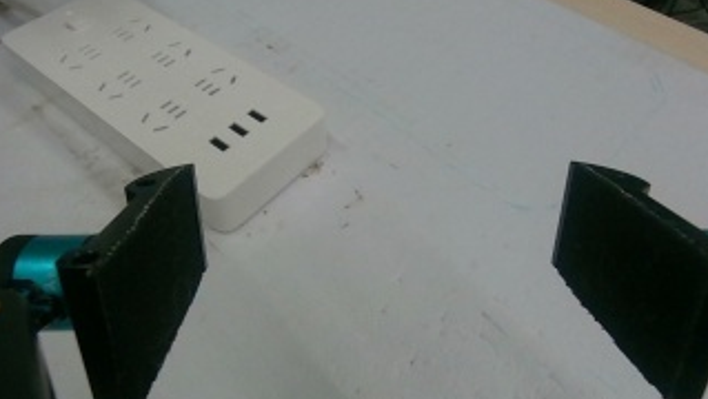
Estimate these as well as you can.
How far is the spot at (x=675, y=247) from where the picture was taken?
7.9 cm
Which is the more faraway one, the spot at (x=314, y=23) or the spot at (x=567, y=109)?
the spot at (x=314, y=23)
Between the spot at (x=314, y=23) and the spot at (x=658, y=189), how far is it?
26.1 cm
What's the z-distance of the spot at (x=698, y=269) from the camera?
7.4 cm
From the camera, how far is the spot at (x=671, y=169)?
28.5 cm
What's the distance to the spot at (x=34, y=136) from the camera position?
29.6 cm
